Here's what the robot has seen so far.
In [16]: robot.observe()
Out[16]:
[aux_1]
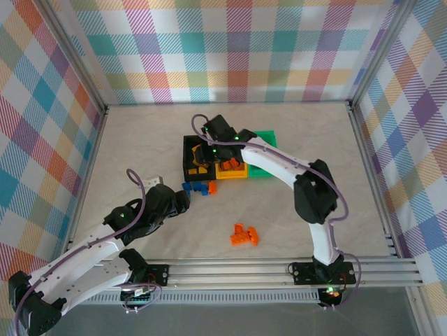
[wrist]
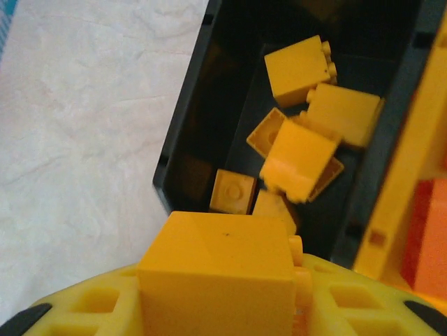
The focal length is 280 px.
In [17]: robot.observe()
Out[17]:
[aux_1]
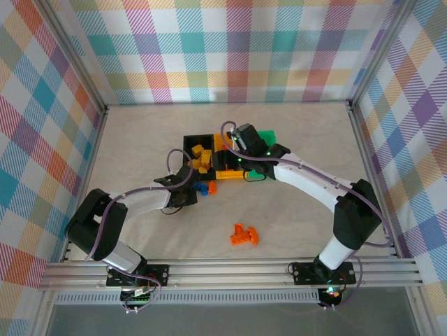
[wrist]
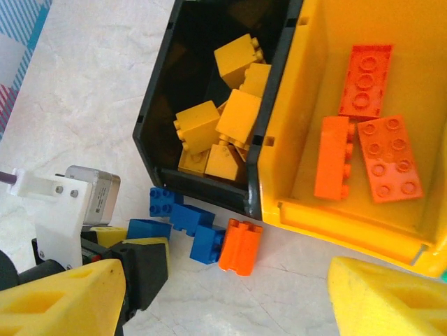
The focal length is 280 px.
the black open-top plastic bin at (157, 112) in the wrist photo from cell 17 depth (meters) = 0.252
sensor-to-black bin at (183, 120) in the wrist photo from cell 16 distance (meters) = 0.169
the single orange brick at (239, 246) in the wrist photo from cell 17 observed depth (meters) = 0.236
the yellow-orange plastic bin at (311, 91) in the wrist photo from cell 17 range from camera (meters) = 0.224
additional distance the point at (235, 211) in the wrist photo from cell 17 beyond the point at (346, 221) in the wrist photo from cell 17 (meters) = 0.053
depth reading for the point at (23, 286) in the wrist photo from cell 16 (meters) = 0.340
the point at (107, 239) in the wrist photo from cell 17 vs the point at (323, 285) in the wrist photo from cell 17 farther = point at (107, 239) in the wrist photo from cell 17
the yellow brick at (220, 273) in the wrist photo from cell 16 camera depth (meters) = 0.063
